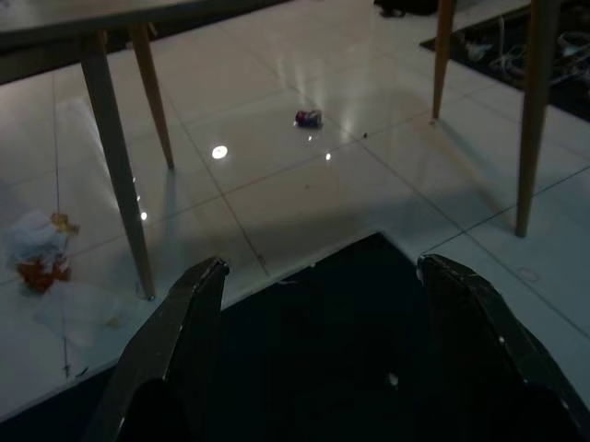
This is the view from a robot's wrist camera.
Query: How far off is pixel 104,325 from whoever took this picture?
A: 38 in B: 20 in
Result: A
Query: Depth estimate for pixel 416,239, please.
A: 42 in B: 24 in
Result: A
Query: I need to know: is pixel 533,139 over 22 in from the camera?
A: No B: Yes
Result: B
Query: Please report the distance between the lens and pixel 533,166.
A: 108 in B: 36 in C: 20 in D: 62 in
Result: B
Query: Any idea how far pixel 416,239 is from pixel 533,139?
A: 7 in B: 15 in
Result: B
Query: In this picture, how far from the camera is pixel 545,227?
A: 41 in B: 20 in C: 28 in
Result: A
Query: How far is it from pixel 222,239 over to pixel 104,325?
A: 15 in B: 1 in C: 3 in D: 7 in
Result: A
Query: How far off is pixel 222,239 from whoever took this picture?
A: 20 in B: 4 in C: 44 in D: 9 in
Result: C
